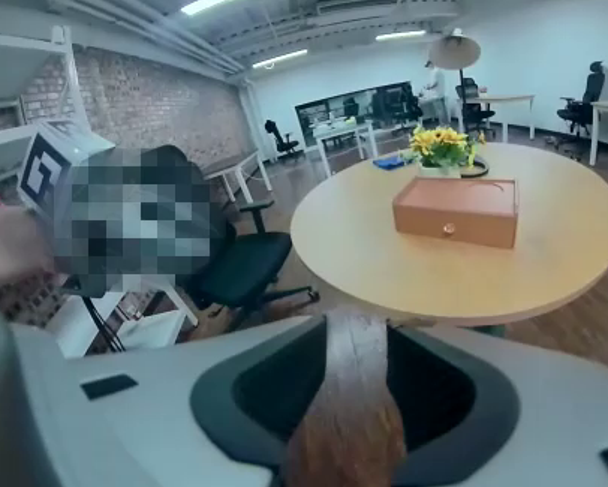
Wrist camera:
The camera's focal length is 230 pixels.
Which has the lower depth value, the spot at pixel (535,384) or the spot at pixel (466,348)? The spot at pixel (535,384).
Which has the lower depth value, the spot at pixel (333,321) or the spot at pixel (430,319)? The spot at pixel (430,319).
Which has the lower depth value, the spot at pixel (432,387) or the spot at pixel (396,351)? The spot at pixel (432,387).
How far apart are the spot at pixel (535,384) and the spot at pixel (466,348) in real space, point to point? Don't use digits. One inch.
